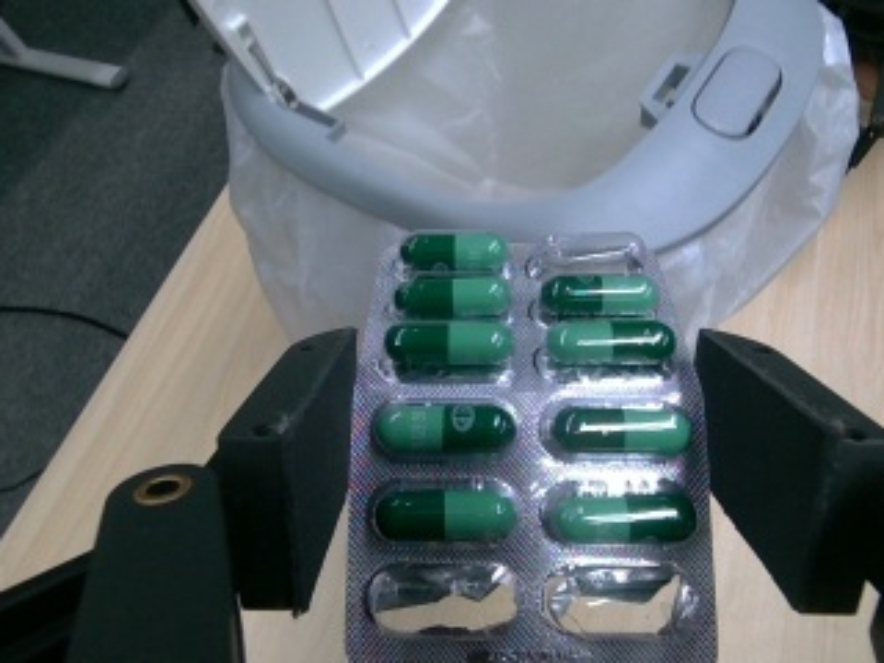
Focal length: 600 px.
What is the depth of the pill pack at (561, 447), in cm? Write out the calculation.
Actual span ≈ 4.9 cm
Opposite edges: (352, 447), (705, 447)
Apparent span = 705 - 352 = 353 px
Depth = focal length · actual span / apparent span = 600 · 4.9 / 353 = 8.3 cm
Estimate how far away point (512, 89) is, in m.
0.314
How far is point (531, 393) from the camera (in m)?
0.086
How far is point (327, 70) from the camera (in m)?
0.237
